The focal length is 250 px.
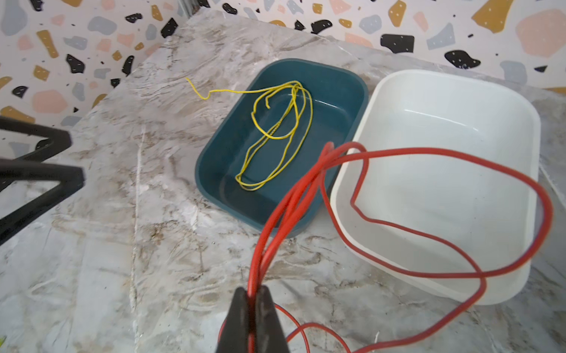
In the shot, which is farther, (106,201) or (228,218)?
(106,201)

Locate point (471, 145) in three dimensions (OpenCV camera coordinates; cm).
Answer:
(24.0, -4.1, 36.1)

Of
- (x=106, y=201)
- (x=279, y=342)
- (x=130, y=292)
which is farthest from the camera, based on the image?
(x=106, y=201)

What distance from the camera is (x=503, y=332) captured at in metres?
0.28

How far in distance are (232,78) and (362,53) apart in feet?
0.81

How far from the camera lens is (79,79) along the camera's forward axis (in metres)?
0.50

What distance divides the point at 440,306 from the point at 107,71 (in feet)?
2.38

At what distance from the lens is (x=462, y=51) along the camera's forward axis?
428 millimetres

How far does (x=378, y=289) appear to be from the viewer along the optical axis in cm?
30.0

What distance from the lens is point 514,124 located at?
1.050 feet

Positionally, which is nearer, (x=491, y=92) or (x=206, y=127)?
(x=491, y=92)

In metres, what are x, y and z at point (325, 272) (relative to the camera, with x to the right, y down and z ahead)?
(0.046, 0.103, 0.311)

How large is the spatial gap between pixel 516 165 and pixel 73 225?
0.58 meters

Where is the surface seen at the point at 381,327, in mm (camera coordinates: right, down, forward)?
(96, 142, 284)

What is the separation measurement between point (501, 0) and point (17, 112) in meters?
0.82

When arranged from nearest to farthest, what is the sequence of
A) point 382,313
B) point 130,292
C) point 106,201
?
point 382,313 → point 130,292 → point 106,201

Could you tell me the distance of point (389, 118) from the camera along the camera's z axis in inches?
15.21

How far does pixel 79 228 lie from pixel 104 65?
37.6cm

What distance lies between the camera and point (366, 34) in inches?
18.92

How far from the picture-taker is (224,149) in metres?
0.36

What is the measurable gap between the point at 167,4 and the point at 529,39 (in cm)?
71.2

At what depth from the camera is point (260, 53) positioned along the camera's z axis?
499mm

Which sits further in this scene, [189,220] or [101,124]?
[101,124]
